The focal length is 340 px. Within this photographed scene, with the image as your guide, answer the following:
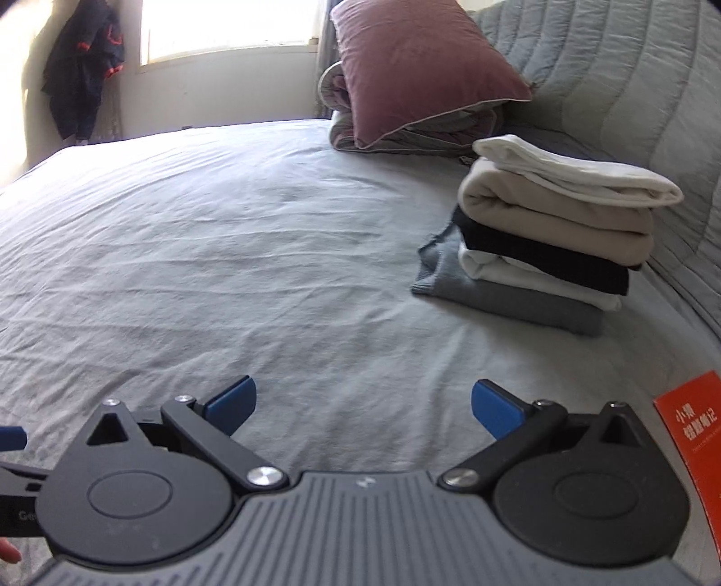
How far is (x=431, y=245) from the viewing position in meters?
0.39

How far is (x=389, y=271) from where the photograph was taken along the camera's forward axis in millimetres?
377

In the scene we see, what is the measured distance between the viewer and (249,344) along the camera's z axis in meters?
0.27

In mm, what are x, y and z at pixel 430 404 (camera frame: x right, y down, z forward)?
(48, 76, 231)

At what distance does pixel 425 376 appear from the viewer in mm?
254

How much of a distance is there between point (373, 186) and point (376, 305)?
0.34 m

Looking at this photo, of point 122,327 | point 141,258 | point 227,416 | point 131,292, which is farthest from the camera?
point 141,258

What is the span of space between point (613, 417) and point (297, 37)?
2815 mm

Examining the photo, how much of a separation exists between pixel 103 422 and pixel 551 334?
0.35 metres

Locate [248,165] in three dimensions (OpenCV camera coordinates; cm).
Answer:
(-26.5, -31.0, 70.4)

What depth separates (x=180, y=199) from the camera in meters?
0.53

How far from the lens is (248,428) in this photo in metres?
0.20

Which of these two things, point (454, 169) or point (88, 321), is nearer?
point (88, 321)

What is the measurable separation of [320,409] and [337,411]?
0.01m

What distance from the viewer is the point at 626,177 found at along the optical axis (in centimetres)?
19.1

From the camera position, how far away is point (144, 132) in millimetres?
1980

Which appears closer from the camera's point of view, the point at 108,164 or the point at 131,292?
the point at 131,292
